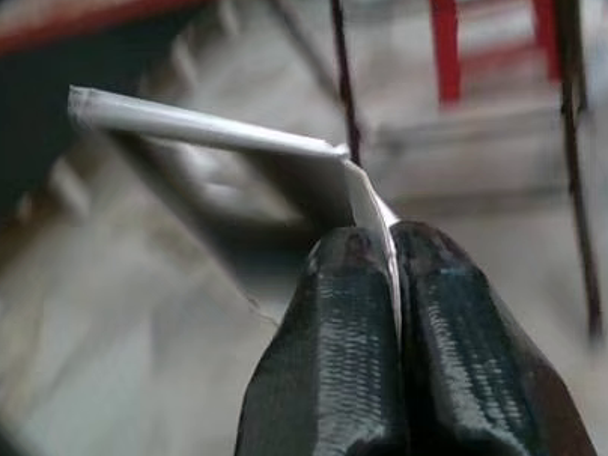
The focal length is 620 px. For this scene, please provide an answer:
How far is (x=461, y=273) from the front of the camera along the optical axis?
73mm

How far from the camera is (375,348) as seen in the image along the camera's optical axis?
63 mm

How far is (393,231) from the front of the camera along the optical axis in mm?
92

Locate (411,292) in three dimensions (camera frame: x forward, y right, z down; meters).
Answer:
(0.073, 0.013, 0.008)

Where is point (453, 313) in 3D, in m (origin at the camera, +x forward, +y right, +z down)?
(0.067, 0.016, 0.009)

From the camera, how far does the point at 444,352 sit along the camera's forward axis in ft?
0.20

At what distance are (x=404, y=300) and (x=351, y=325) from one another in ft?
0.04

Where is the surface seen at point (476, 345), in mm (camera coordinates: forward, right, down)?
(63, 18, 12)

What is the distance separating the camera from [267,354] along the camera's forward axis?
70mm

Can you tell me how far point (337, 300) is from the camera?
6.8 cm

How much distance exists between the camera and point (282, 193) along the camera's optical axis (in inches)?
4.25

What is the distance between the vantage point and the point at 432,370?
62 mm

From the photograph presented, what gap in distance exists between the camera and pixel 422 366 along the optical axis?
2.55 inches
